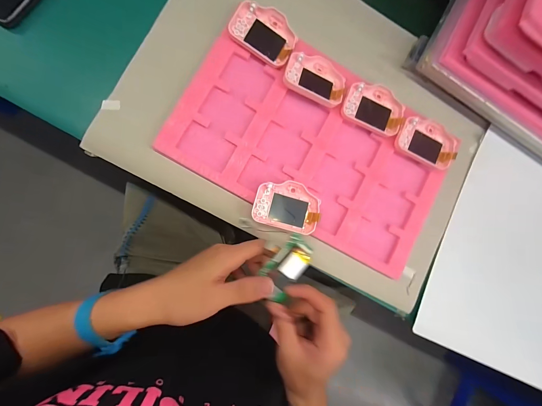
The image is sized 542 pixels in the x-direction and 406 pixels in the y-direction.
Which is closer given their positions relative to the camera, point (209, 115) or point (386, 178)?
point (209, 115)

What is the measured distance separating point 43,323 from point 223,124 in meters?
0.313

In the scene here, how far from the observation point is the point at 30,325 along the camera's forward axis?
0.293m

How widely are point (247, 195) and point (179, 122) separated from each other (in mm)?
126

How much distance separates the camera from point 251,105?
35.2 cm

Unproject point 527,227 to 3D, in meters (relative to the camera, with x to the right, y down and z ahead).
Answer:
(0.591, 0.057, 0.615)

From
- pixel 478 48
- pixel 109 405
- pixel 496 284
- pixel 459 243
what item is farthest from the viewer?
pixel 459 243

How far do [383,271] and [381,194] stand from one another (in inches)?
4.23

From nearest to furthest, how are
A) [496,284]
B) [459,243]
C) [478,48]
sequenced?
1. [478,48]
2. [496,284]
3. [459,243]

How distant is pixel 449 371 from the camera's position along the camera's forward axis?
42.03 inches

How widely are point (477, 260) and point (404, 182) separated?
1.765ft

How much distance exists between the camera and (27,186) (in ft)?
3.680

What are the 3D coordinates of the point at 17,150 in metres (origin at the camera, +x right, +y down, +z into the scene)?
(-0.994, -0.205, 1.044)

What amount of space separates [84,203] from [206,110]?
4.190 ft

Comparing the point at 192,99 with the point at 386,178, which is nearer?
the point at 192,99

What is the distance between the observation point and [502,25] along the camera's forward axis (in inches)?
11.77

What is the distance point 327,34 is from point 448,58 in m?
0.170

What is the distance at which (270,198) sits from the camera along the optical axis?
0.341 meters

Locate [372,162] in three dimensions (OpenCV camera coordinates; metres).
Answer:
(0.143, -0.057, 0.376)

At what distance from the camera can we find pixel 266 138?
35.4 centimetres

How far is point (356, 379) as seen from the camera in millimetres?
1314

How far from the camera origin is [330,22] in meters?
0.398
